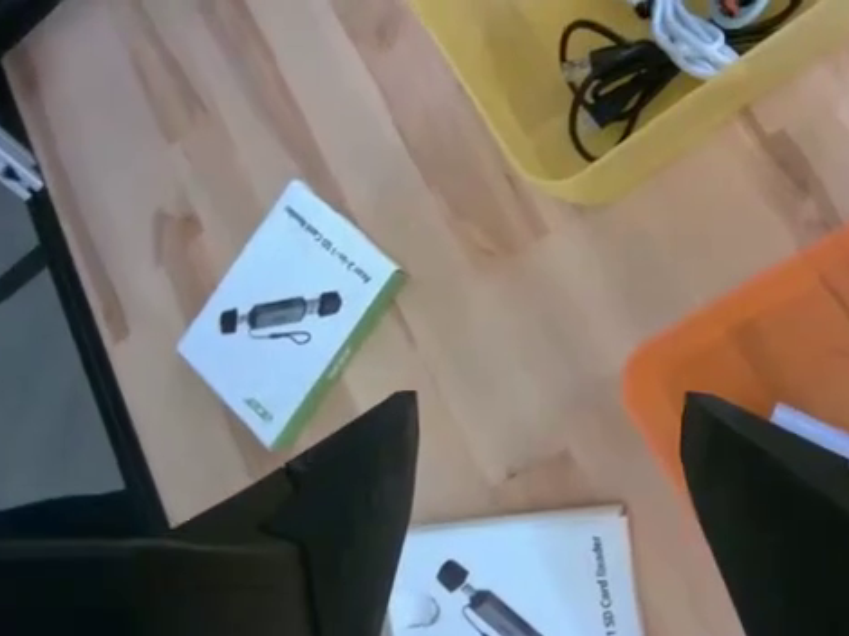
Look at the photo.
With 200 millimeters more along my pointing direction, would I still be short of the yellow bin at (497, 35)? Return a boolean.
true

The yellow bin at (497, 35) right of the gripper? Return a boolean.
false

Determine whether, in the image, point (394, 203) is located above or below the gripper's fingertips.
above

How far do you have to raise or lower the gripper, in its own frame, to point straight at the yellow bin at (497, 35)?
up: 90 millimeters

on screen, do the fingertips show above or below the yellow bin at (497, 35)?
below

